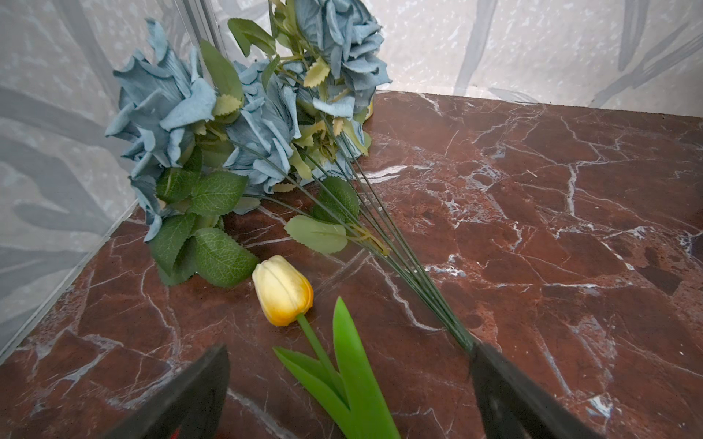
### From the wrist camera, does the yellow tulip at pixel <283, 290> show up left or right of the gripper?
That's left.

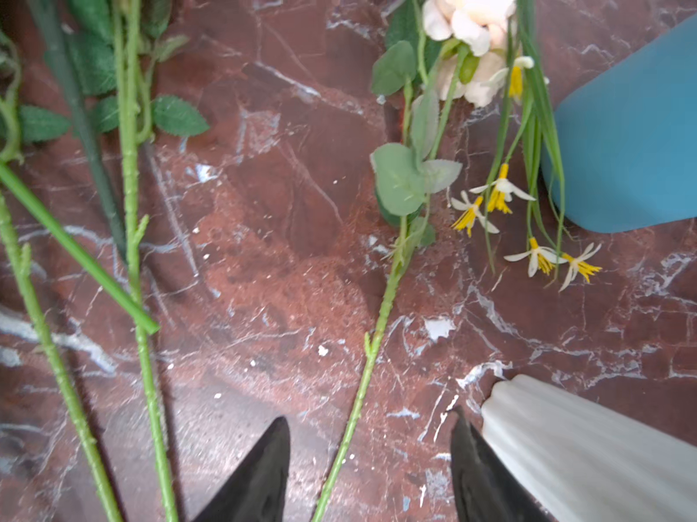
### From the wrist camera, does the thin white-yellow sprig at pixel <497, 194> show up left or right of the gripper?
That's right.

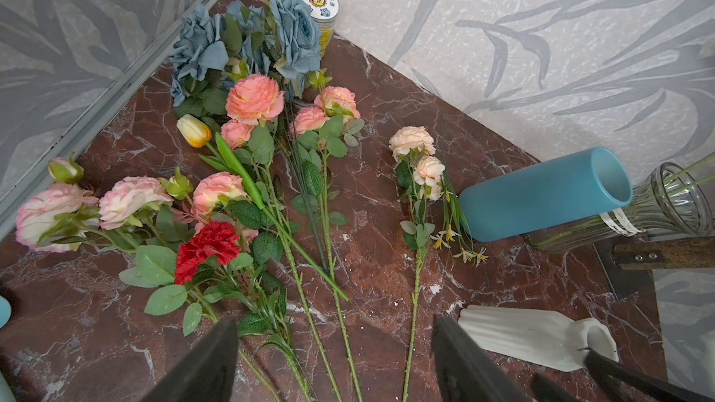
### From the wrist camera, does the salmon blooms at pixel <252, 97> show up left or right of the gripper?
That's left.

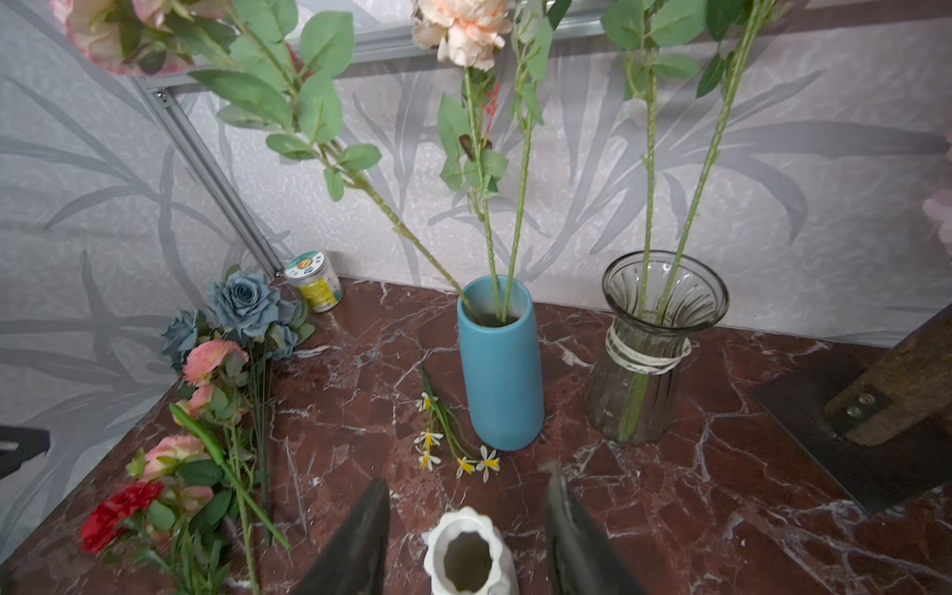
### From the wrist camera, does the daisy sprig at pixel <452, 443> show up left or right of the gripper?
That's left.

